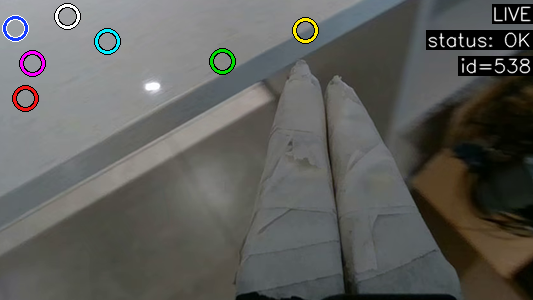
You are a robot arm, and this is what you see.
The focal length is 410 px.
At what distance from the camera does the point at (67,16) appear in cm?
45.9 cm
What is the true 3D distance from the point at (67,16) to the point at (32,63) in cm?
7.0 cm
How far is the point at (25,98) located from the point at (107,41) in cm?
9.6 cm
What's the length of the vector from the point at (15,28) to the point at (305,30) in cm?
32.0 cm
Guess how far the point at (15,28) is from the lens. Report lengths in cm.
45.7 cm
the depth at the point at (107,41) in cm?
43.5 cm
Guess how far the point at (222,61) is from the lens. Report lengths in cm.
41.1 cm
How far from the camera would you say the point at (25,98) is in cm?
40.8 cm
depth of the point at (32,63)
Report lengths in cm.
42.9 cm
